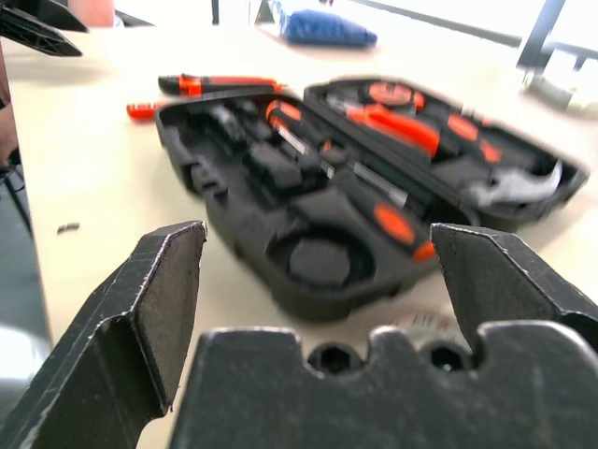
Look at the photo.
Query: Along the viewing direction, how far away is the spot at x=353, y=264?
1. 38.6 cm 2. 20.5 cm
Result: 2
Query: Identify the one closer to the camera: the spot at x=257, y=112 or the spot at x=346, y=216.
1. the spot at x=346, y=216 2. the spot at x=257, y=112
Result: 1
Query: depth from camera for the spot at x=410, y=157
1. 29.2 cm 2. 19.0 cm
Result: 1
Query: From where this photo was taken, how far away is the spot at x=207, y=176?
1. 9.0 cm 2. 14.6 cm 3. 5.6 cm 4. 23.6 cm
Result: 4
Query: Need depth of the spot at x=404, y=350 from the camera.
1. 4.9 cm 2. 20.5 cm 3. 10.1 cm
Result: 1
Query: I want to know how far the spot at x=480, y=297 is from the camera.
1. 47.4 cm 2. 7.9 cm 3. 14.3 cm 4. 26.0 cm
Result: 2
